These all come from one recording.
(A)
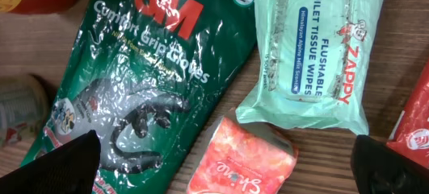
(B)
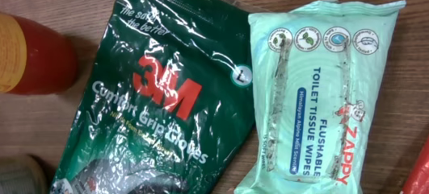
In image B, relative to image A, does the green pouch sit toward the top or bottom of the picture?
bottom

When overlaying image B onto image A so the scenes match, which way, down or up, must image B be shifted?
up

